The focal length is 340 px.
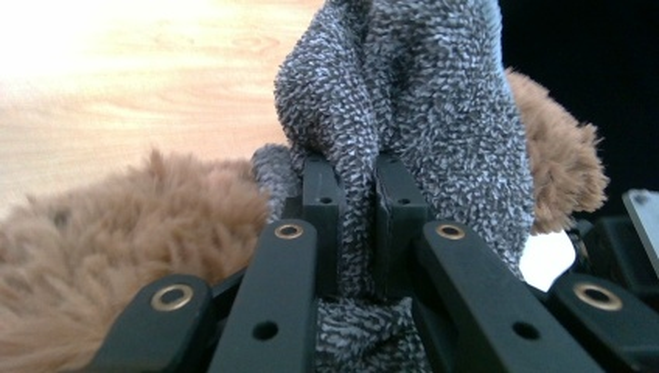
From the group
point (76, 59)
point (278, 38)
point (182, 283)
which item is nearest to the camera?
point (182, 283)

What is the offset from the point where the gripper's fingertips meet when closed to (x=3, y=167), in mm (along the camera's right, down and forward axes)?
(-157, -16, 38)

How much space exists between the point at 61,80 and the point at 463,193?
0.722 feet

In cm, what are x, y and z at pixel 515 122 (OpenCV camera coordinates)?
(6.4, -2.2, 11.5)

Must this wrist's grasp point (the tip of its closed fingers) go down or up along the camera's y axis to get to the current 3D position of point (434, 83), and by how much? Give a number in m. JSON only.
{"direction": "up", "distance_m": 0.040}

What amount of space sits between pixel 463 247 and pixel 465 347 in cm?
2.1

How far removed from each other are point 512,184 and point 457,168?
18mm

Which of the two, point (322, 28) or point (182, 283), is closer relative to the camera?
point (182, 283)

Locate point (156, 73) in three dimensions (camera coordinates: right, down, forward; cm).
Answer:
(-11.9, -7.8, 23.0)

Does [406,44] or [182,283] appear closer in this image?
[182,283]

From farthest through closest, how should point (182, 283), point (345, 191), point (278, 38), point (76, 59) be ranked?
1. point (278, 38)
2. point (76, 59)
3. point (345, 191)
4. point (182, 283)

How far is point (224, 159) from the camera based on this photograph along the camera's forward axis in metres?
0.226

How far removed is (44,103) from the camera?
177 millimetres

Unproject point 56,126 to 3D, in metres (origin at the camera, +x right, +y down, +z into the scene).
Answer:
(-0.142, -0.031, 0.174)

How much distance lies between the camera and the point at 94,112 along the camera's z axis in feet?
0.623

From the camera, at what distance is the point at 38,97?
17.7 centimetres

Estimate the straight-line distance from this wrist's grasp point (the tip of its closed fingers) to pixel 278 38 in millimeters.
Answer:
287

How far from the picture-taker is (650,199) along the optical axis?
16.9 cm

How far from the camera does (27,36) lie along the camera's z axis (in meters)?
0.190

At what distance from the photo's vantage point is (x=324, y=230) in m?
0.084

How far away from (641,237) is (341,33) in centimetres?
17.7

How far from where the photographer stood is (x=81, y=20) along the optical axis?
217 mm

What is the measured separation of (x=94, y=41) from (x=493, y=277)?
0.261m

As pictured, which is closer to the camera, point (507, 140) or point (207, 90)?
point (507, 140)

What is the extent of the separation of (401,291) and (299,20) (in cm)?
37.6

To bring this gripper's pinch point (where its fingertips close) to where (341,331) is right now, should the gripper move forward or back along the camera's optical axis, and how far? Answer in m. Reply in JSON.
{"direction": "back", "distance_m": 0.021}

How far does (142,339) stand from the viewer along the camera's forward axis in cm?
5.1
